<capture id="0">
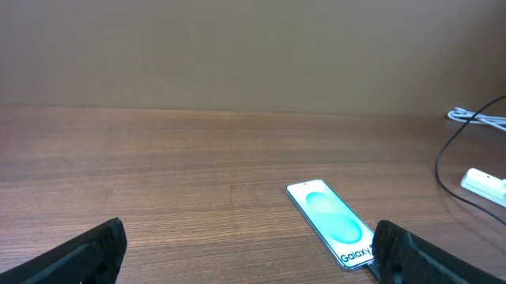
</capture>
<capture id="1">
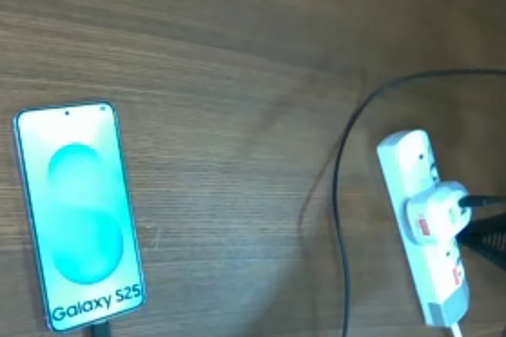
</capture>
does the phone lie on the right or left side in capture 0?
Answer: right
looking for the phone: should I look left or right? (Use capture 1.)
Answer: left
